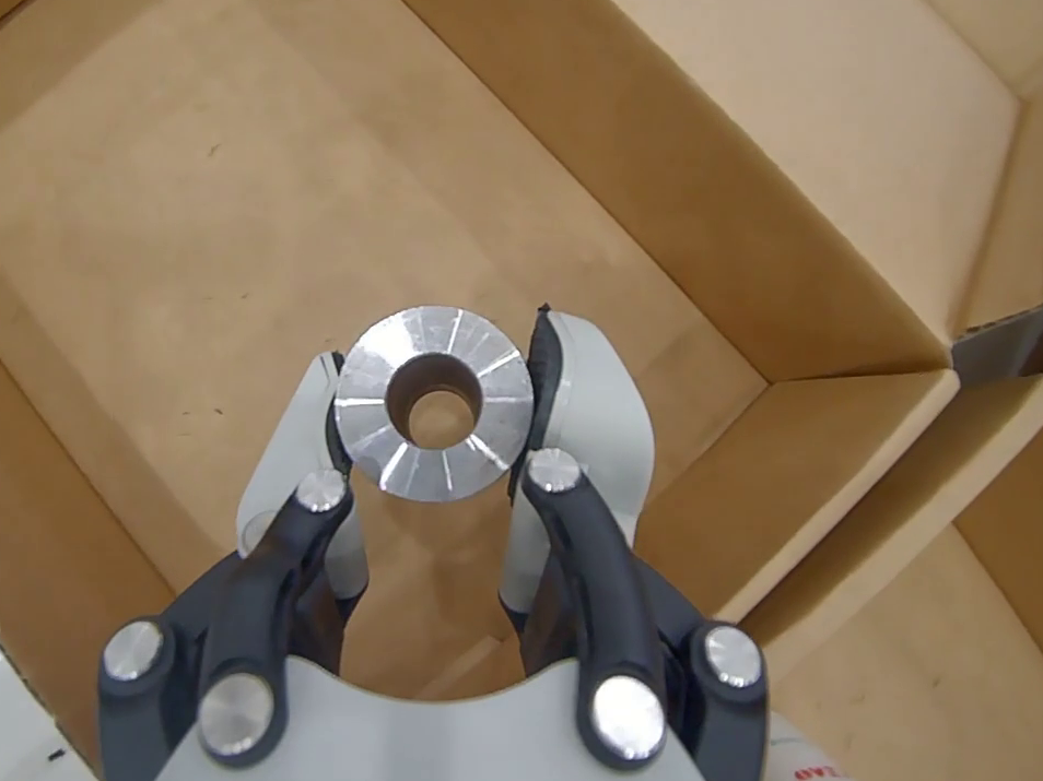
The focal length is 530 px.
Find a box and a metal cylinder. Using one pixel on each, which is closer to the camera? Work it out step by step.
Box: pixel (145, 166), depth ~ 19.0 cm
Metal cylinder: pixel (378, 447), depth ~ 10.4 cm
Compare the depths: 10.4 < 19.0
Closer to the camera: metal cylinder
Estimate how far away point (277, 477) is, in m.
0.096
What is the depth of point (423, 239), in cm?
18.4
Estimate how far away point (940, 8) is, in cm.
20.5
